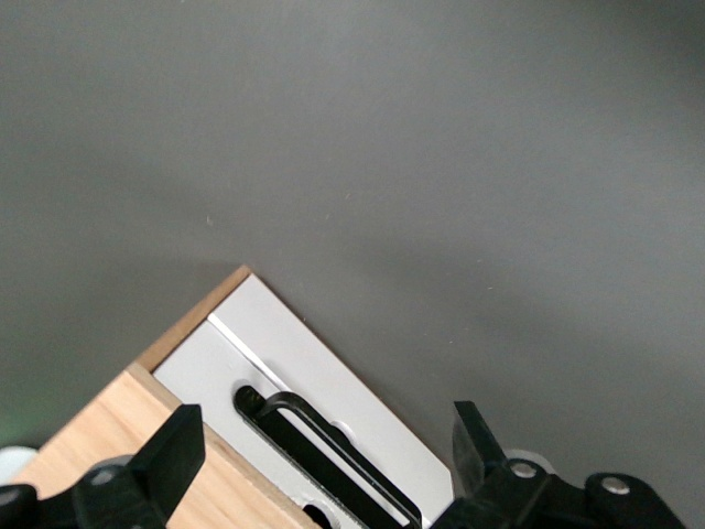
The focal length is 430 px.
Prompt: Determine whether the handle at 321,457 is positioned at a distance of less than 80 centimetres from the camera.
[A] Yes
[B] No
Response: [A]

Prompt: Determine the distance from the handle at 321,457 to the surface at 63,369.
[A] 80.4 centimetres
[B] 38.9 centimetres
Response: [B]

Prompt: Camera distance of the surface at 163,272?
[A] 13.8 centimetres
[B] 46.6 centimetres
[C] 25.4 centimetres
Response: [B]

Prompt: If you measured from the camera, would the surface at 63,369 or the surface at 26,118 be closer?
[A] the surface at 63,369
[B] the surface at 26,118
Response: [B]

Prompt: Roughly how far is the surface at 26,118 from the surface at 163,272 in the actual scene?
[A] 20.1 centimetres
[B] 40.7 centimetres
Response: [A]

